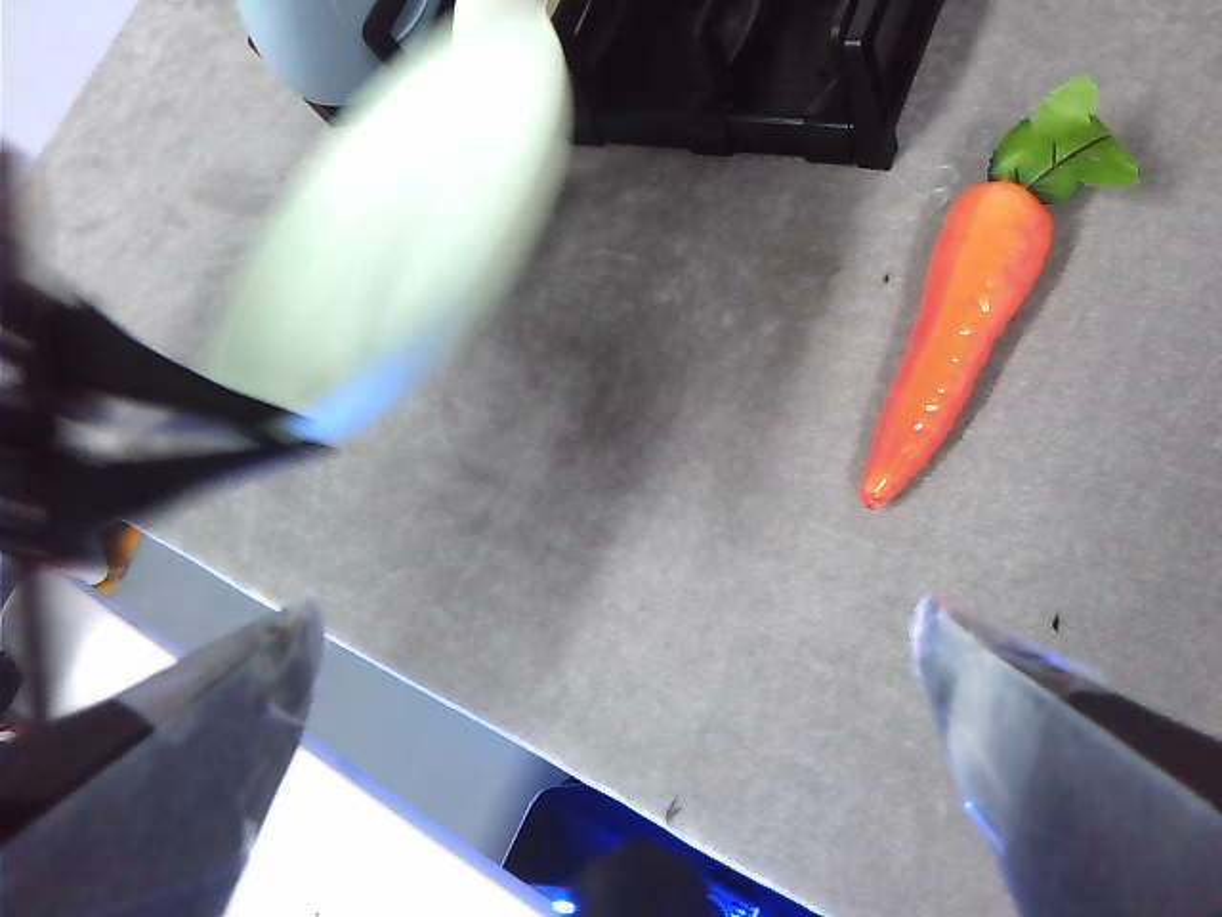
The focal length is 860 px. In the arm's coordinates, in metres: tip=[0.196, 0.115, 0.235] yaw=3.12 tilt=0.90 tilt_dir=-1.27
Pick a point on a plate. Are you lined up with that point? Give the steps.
Plate: pixel (401, 211)
Where the gripper would land if lowered vertically: (843, 784)
Offset right in the image ≈ -0.138 m
Offset up in the image ≈ 0.213 m
Image right, in the arm's axes = (cos(yaw), sin(yaw)) = (cos(3.12), sin(3.12)) = (-1.000, 0.022)
Image up, in the arm's axes = (-sin(yaw), cos(yaw)) = (-0.022, -1.000)
Move = offset right × image right + offset up × image up = -0.138 × (-1.000, 0.022) + 0.213 × (-0.022, -1.000) = (0.133, -0.216) m
Goal = tip + move = (0.196, 0.115) + (0.133, -0.216) = (0.329, -0.101) m
Length of the move = √(0.133² + (-0.216)²) = 0.254 m
Lined up (within 0.02 m)? 0.254 ≥ 0.02, so no
